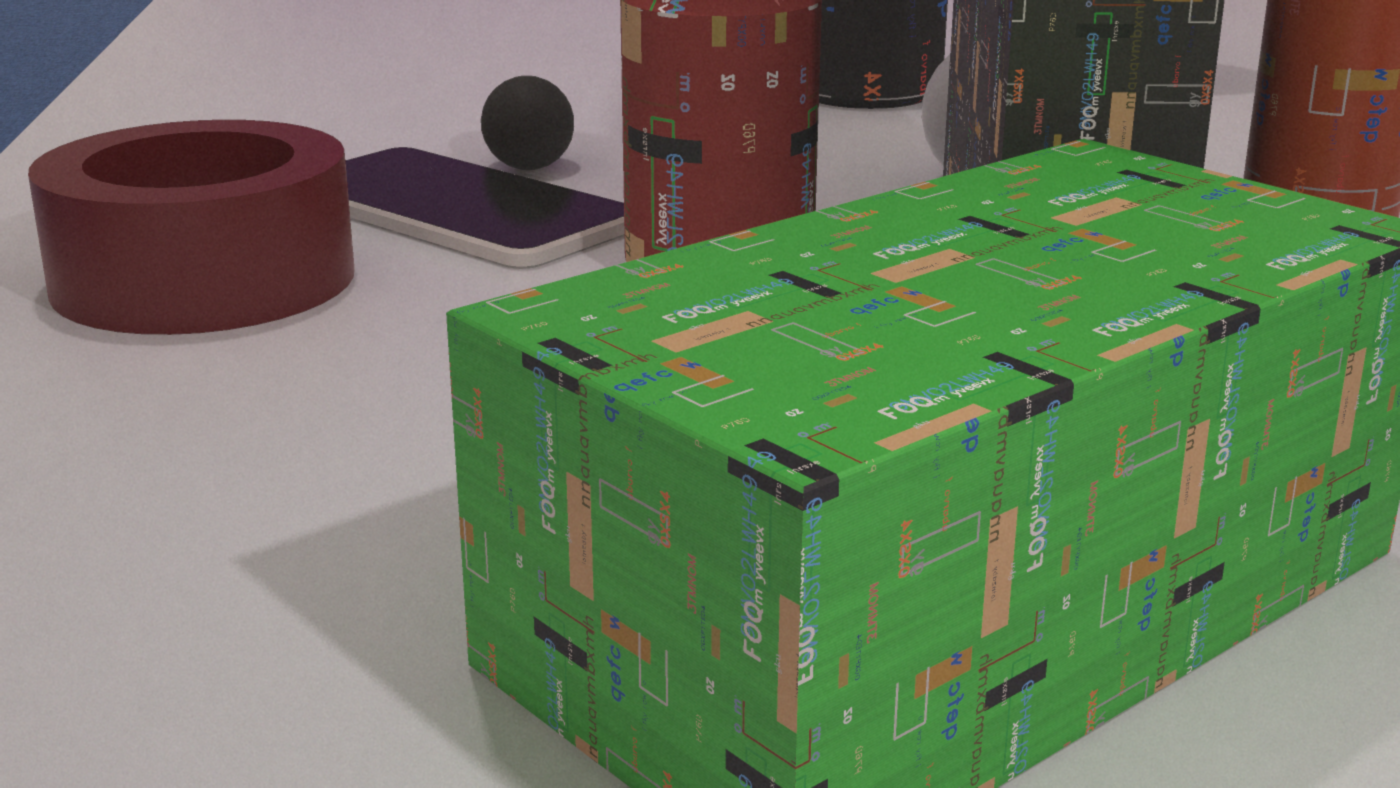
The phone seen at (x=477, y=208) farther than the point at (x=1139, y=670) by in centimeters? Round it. 32
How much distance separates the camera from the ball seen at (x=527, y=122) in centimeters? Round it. 76
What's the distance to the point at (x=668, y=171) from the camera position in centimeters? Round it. 61
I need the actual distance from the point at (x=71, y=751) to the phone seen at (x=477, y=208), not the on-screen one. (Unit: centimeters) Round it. 37
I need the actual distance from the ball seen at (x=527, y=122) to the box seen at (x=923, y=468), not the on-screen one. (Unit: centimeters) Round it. 49
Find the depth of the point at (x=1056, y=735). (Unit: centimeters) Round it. 37
